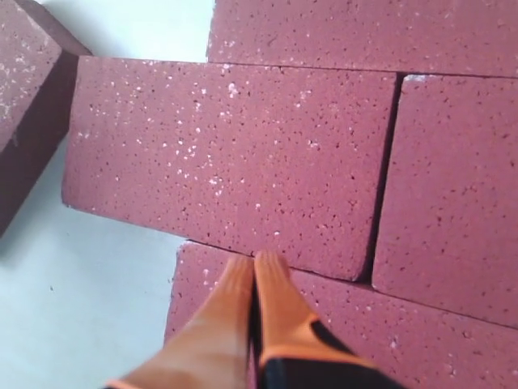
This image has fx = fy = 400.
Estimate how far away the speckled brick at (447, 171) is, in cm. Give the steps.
Real span ≈ 11.8 cm
Edges: (445, 308), (450, 77)
Span in the image = √((450 - 445)² + (308 - 77)²) = 231 px
Depth = focal length × real span / span in the image = 400 × 11.8 / 231 = 20.4 cm
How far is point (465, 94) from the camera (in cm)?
20.5
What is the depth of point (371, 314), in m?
0.22
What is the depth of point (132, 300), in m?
0.34
